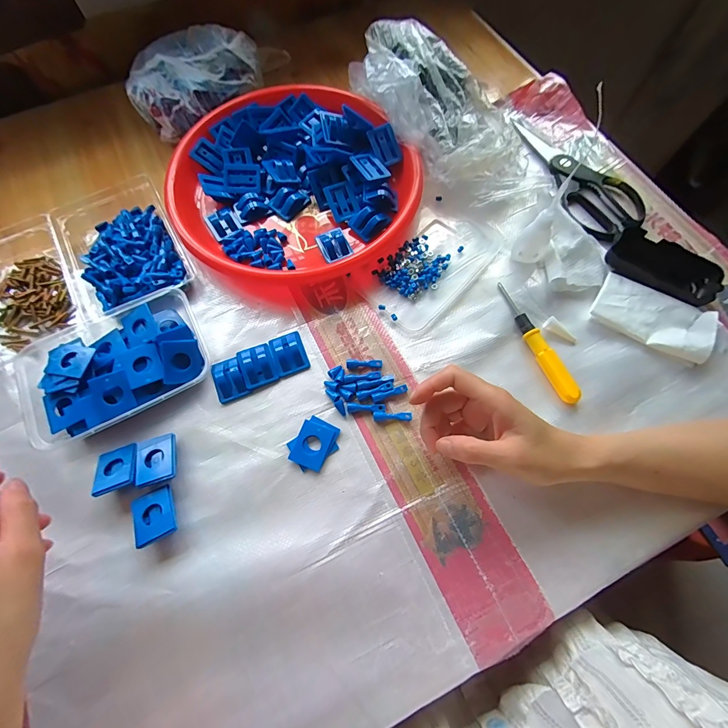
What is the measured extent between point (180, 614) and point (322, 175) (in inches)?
18.60

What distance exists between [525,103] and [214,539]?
666 millimetres

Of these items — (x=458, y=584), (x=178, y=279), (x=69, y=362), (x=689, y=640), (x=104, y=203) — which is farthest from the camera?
(x=689, y=640)

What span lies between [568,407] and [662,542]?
0.432ft

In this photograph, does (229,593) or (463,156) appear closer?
(229,593)

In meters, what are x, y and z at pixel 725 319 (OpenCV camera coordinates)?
(0.396, -0.049, 0.387)

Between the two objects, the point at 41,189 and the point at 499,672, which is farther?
the point at 41,189

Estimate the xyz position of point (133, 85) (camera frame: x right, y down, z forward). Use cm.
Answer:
(-28.8, -34.8, 44.1)

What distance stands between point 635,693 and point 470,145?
50.3cm

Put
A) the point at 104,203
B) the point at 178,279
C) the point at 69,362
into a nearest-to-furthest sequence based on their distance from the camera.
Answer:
the point at 69,362 < the point at 178,279 < the point at 104,203

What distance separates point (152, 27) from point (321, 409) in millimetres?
642

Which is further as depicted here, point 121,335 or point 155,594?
point 121,335

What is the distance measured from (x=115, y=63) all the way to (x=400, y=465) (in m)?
0.710

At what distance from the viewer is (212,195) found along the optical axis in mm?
429

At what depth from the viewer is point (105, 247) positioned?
404mm

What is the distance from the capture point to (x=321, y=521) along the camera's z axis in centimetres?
31.7

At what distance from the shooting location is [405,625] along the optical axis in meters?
0.286

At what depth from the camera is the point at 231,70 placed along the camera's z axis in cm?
48.3

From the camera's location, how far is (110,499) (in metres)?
0.327

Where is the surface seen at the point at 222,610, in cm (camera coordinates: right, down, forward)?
(-11.8, 20.6, 29.5)

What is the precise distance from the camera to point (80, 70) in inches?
20.44

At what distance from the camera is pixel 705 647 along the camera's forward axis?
114.5cm

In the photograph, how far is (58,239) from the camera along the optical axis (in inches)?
15.73
